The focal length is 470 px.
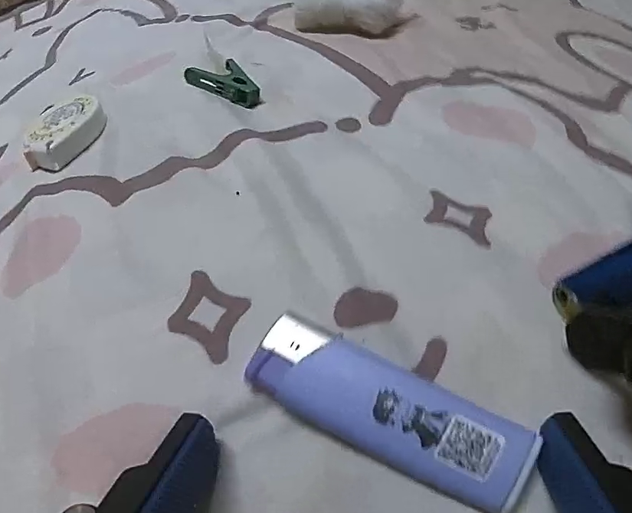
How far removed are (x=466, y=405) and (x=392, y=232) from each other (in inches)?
2.90

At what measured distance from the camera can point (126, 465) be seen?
116 millimetres

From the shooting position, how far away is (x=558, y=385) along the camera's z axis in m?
0.12

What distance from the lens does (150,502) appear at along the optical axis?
0.08 meters

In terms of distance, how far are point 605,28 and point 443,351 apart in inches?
14.71

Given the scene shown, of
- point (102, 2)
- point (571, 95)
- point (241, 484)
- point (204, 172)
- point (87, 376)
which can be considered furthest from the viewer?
point (102, 2)

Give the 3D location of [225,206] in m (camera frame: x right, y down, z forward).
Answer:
(-0.036, -0.020, 0.183)

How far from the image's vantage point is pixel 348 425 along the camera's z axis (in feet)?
0.37

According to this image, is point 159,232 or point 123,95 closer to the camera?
point 159,232

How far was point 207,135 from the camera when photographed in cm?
22.1

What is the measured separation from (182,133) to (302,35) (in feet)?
0.46

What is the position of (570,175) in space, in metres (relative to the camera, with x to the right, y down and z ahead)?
(0.110, -0.038, 0.184)

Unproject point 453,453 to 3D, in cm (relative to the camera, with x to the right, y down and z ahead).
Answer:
(3.2, 4.7, 10.2)

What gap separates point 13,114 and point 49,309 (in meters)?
0.22

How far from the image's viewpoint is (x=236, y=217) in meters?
0.18

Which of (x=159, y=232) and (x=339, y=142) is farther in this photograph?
(x=339, y=142)

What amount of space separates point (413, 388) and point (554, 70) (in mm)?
254

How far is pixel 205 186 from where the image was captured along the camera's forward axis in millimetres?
192

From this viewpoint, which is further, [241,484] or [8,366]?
[8,366]

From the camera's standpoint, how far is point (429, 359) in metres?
0.13

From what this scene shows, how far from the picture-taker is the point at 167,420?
4.91 inches

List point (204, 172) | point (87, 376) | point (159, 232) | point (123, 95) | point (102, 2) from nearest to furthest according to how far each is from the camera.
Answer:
1. point (87, 376)
2. point (159, 232)
3. point (204, 172)
4. point (123, 95)
5. point (102, 2)

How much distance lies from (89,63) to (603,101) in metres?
0.36
